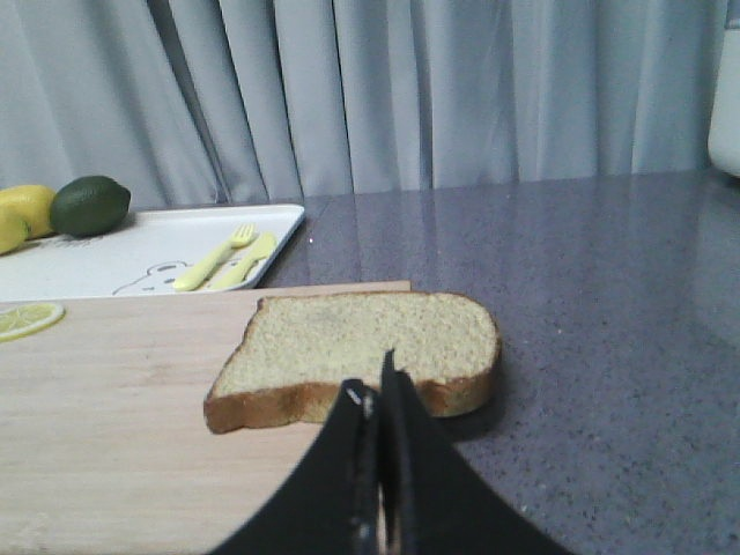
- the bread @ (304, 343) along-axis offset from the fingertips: 17.3 cm
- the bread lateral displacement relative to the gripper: Left: 3.8 cm
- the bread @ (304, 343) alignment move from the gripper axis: Left: 3.8 cm, down: 7.7 cm
